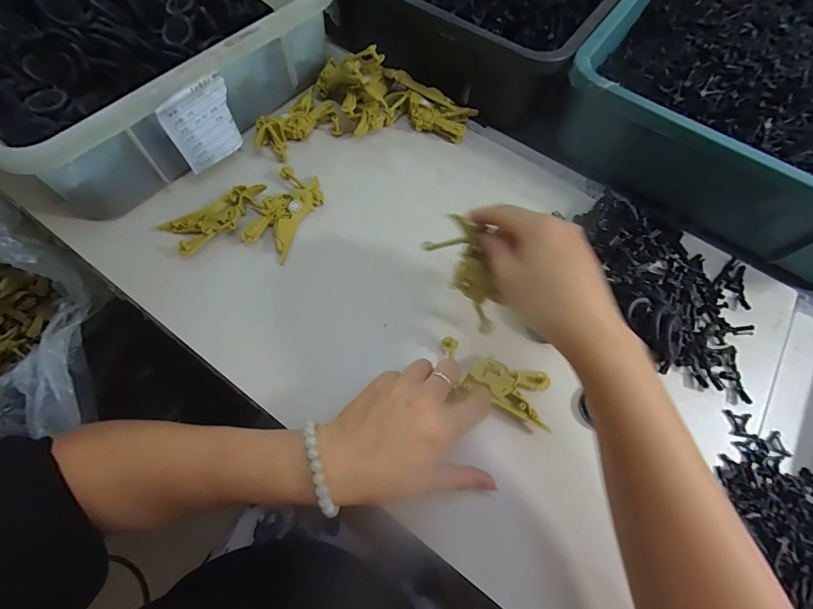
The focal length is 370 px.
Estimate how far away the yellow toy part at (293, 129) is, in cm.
41.7
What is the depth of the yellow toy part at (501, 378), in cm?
31.8
